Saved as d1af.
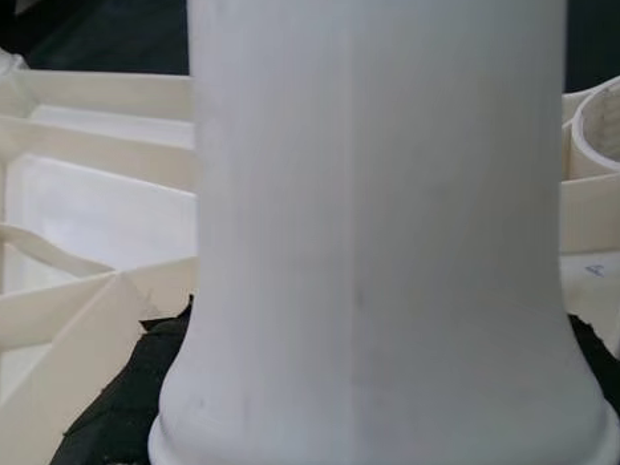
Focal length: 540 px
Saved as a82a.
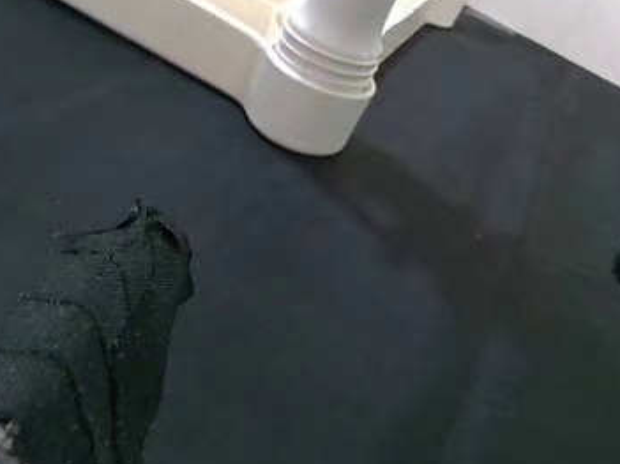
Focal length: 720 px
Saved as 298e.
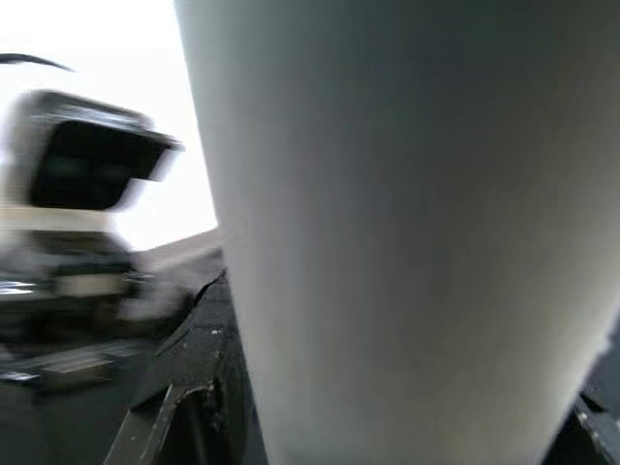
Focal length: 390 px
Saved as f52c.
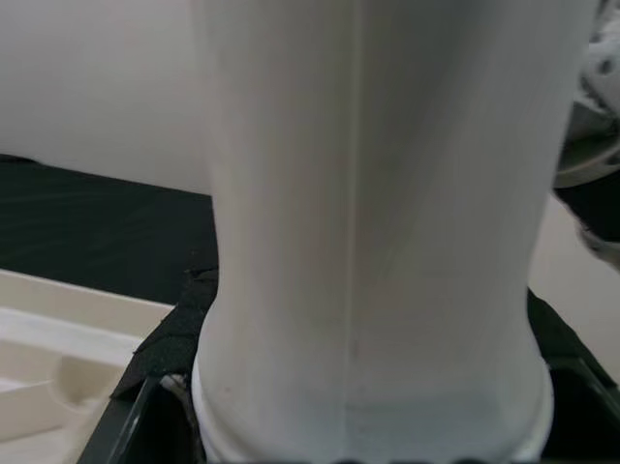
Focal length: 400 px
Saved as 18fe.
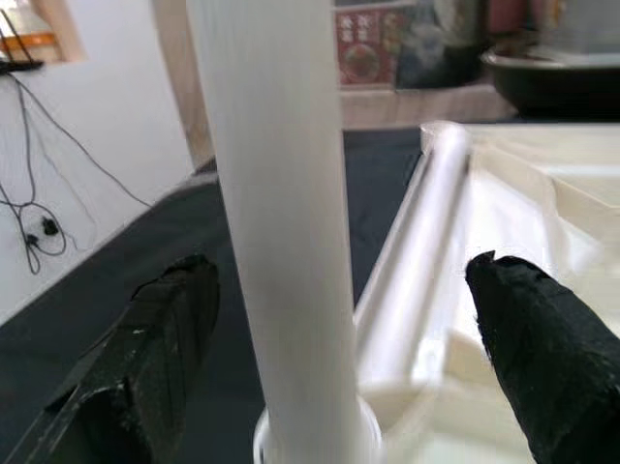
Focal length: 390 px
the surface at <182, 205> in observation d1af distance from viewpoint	274 millimeters
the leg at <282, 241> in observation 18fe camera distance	94 millimeters
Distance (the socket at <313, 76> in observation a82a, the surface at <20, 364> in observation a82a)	304 millimeters
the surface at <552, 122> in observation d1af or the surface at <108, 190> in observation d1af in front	the surface at <552, 122> in observation d1af
